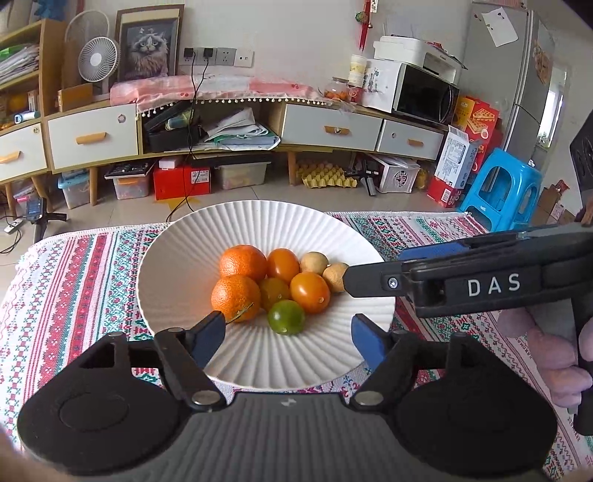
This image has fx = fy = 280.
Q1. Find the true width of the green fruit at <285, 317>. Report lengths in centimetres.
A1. I'd estimate 2.3 centimetres.

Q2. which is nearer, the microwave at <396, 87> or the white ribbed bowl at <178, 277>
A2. The white ribbed bowl, it seems.

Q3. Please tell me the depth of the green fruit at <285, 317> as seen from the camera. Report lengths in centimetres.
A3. Looks like 16.6 centimetres.

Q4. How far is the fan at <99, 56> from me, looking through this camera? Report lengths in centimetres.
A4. 53.4 centimetres, roughly.

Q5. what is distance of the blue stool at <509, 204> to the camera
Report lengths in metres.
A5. 0.874 metres from the camera.

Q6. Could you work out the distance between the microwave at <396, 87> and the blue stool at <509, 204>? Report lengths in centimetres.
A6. Close to 67.5 centimetres.

